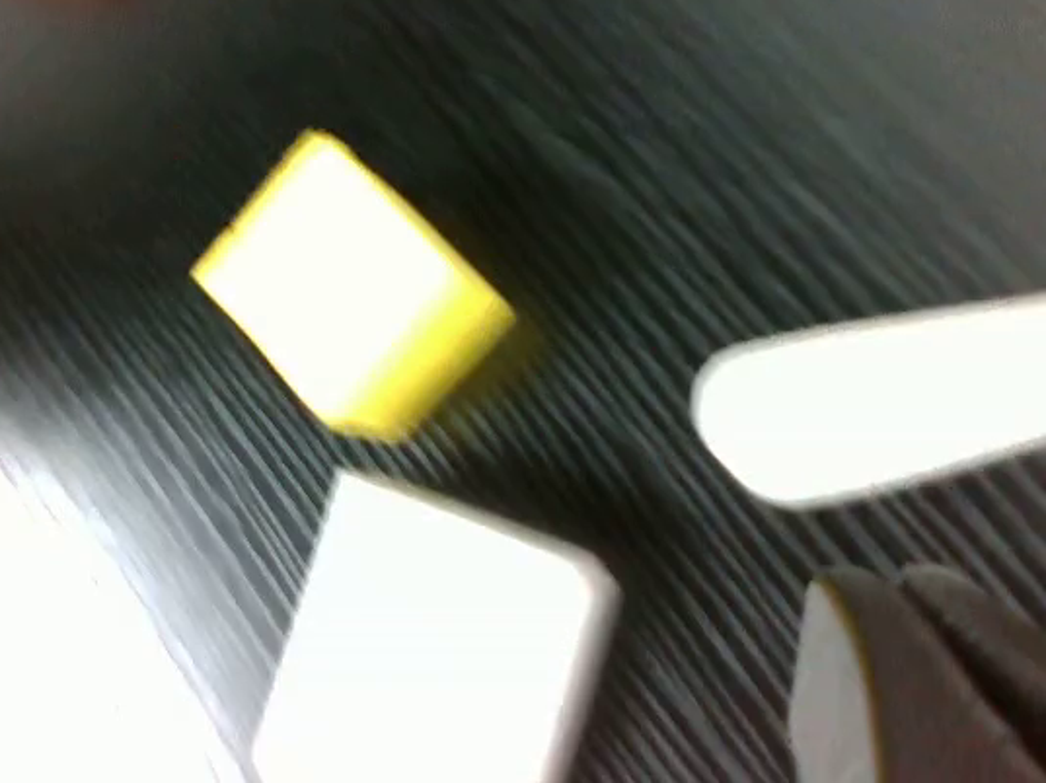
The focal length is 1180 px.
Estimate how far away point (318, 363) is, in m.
0.206
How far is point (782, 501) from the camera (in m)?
0.206
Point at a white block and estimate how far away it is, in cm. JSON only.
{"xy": [447, 645], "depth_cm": 19.7}
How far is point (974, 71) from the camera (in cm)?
21.2
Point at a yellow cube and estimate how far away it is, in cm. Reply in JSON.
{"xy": [369, 314], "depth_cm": 20.5}
